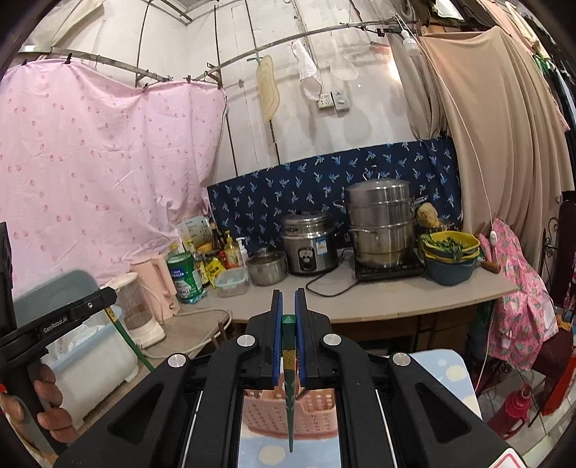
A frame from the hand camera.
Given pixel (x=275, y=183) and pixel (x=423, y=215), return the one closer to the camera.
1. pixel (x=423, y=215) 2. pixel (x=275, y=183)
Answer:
1.
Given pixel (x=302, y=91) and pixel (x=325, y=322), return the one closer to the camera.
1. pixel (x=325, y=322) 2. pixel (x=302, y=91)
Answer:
1.
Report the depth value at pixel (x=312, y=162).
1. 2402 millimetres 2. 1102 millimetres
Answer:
2.
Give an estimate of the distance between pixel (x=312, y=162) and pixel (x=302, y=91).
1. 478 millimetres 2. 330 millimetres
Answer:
1.
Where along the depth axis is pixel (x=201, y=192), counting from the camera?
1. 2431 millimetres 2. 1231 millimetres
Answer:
2.
